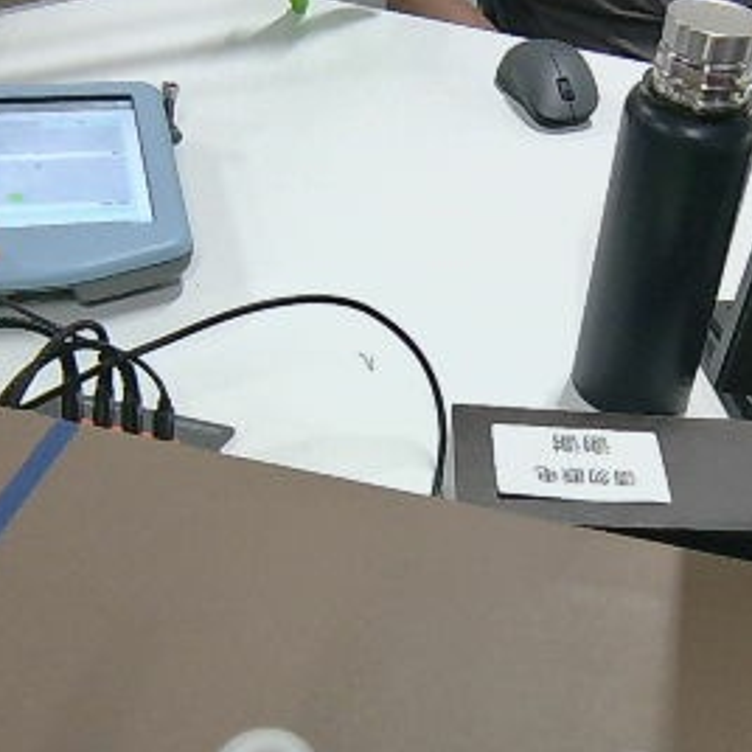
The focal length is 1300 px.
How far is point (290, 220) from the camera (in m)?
0.842
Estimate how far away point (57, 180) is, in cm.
78.3
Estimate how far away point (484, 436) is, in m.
0.606
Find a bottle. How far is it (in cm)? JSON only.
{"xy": [688, 133], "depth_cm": 62.7}
